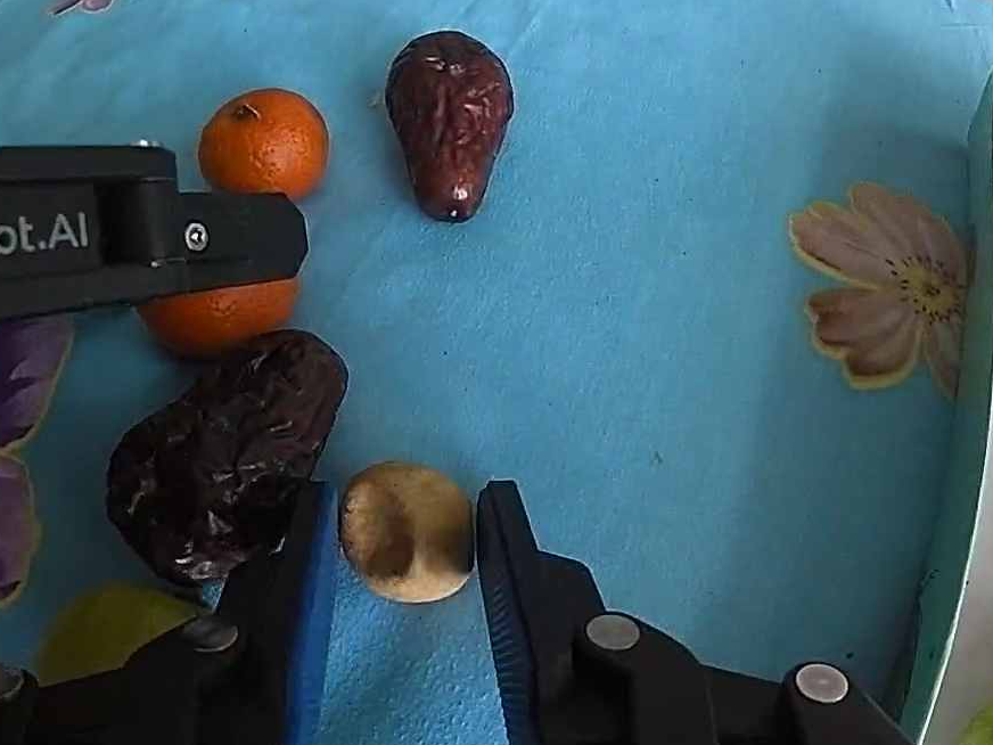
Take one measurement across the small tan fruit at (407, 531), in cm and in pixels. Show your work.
True span ≈ 2.5 cm
Endpoints: (407, 461), (407, 604)
Span in the image = 604 - 461 = 143 px
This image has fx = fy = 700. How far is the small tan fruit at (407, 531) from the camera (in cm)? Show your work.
Depth = focal length · true span / span in the image = 700 · 2.5 / 143 = 12.2 cm
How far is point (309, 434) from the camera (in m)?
0.123
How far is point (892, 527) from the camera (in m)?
0.113
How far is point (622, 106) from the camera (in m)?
0.192
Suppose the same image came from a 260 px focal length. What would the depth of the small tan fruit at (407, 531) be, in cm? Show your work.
Depth = focal length · true span / span in the image = 260 · 2.5 / 143 = 4.5 cm
